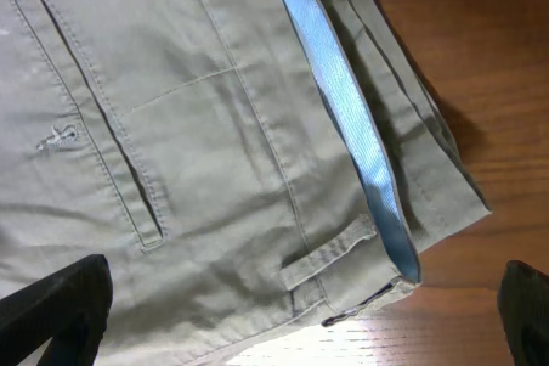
Looking at the gripper, is the back pocket located at (x=45, y=21) off to its left or its right?
left
Should the TCP slide left or right to align with the grey shorts located at (x=182, y=124)?
left
How far must the end effector move forward until its tips are level with the grey shorts located at (x=182, y=124) in cm? Roughly is fine. Don't use digits.
thirteen centimetres
Say whether I should move up or down, in my camera's view, to point at the back pocket located at (x=45, y=21).
up
